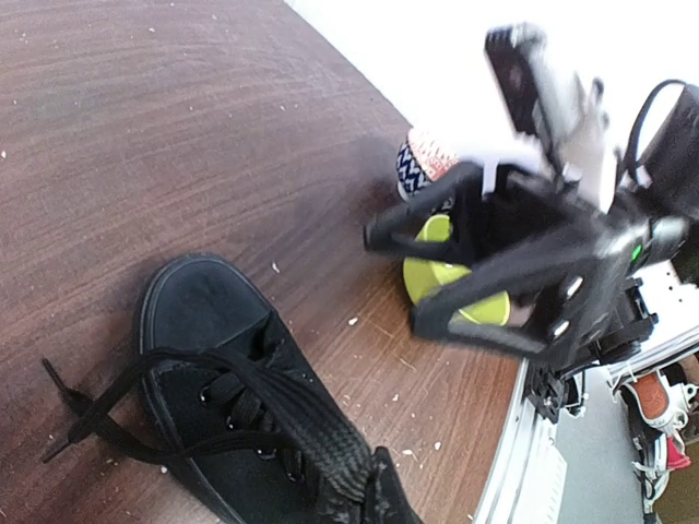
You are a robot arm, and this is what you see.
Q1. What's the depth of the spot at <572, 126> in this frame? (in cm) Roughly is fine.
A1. The camera sees the spot at <572, 126> at a depth of 13 centimeters.

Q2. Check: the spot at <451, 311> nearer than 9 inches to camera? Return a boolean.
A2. True

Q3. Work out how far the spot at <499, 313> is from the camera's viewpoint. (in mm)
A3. The depth of the spot at <499, 313> is 318 millimeters.

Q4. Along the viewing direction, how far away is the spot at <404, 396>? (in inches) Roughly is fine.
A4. The estimated depth of the spot at <404, 396> from the camera is 10 inches.

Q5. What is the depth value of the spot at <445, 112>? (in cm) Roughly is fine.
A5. From where the picture was taken, the spot at <445, 112> is about 57 centimeters away.

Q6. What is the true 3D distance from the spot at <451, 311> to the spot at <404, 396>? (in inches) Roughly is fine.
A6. Between the spot at <451, 311> and the spot at <404, 396>, the distance is 6 inches.

